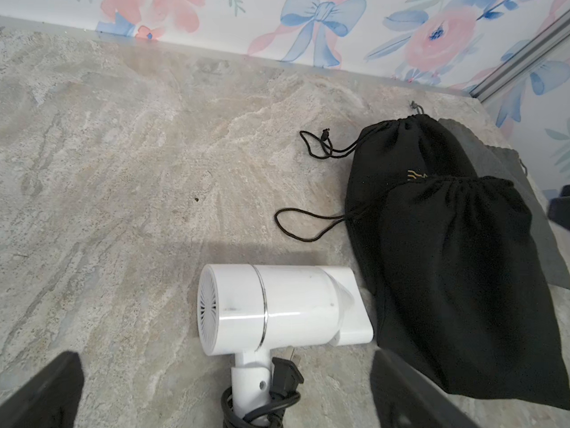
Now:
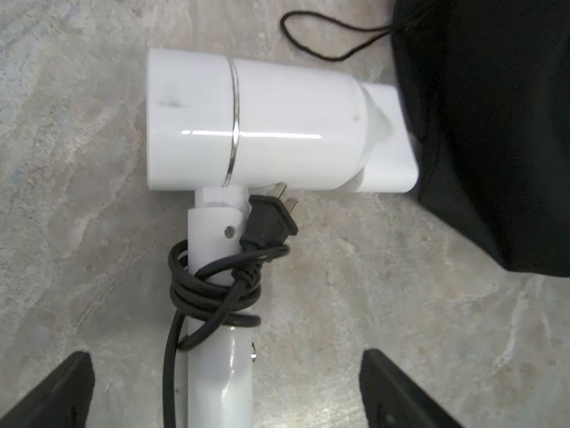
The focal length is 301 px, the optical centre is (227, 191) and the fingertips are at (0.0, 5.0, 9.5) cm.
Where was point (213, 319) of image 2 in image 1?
out of view
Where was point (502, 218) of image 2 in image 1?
[434, 355]
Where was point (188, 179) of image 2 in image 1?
[235, 348]
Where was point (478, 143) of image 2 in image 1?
[408, 303]
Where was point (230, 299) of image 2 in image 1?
out of view
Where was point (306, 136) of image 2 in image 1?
[304, 313]
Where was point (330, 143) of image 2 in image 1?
[318, 317]
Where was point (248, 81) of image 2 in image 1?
[269, 281]
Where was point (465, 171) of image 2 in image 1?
[404, 320]
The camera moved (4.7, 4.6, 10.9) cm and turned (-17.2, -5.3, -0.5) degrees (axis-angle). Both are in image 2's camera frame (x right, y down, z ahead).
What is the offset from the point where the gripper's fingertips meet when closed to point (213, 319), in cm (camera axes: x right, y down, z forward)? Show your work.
In image 1: out of view, so can't triangulate
Depth ≈ 12.9 cm
Right of the camera ≈ -0.6 cm
Down from the camera ≈ 5.1 cm
Offset = (right, down, depth) − fingertips = (-0.6, 5.1, 12.9) − (0.0, 5.0, 9.5) = (-0.6, 0.1, 3.4) cm
Would closing now pinch that exact spot? no
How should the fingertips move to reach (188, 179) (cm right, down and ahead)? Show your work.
In image 1: (235, 348)
Lens distortion: small
With the camera's turn undone = (235, 348) rotated by (17.2, 5.3, 0.5) degrees = (260, 247)
Parallax in x = 260 − 188 = 72 px
Pixels from centre = 260 − 227 = 33 px
Depth = (focal length × move right − pixels from centre × move ahead) / parallax = (301 × 4.7 − 33 × 10.9) / 72 = (1414.7 − 359.7) / 72 = 1055 / 72 = 14.7 cm
Right of the camera = (x − centre x) × depth / focal length = (188 − 227) × 14.7 / 301 = -1.9 cm
Down from the camera = (y − centre y) × depth / focal length = (179 − 191) × 14.7 / 301 = -0.6 cm
Offset = (right, down, depth) − fingertips = (-1.9, -0.6, 14.7) − (0.0, 5.0, 9.5) = (-1.9, -5.6, 5.2) cm
Would closing now pinch that exact spot? no
